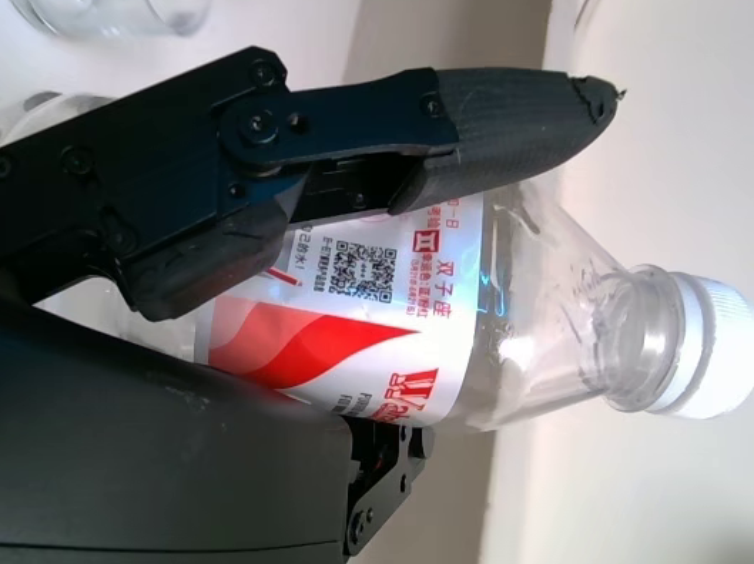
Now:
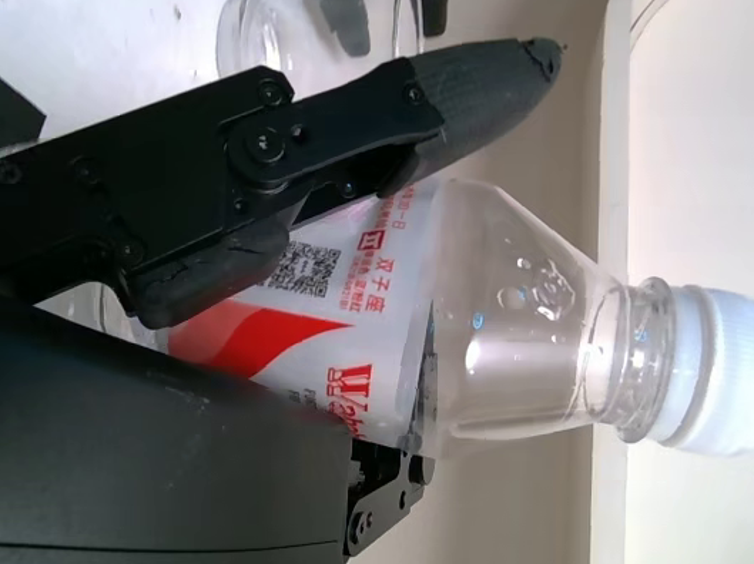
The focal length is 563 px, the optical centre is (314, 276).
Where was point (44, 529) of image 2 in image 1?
on the gripper
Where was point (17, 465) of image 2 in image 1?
on the gripper
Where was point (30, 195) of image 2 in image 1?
on the gripper
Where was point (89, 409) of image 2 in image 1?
on the gripper
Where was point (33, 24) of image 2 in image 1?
out of view
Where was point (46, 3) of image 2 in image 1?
out of view
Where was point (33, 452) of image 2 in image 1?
on the gripper
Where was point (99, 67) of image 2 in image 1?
out of view
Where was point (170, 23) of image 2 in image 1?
out of view
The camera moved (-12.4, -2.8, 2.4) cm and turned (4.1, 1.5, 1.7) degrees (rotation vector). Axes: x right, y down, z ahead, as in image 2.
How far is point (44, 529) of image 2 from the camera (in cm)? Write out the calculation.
In image 1: it moves with the camera, so can't triangulate
Depth ~ 5.5 cm
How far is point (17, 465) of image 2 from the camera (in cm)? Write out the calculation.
In image 1: it moves with the camera, so can't triangulate
Depth ~ 5.3 cm
